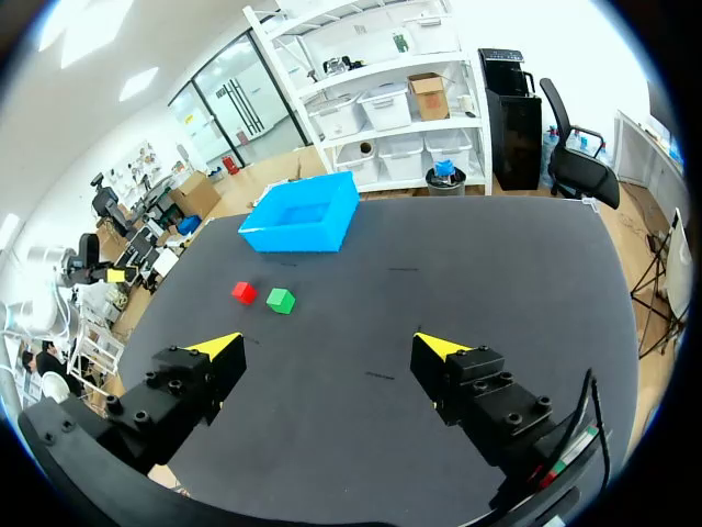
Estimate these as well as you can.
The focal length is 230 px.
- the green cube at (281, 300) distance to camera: 13.8 in
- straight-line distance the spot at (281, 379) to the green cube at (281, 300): 4.8 in
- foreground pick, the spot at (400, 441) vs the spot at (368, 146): the spot at (400, 441)
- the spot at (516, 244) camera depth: 11.0 in
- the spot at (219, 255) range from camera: 23.0 in
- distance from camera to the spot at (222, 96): 113.8 in
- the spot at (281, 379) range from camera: 11.3 in
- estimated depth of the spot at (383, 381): 9.4 in
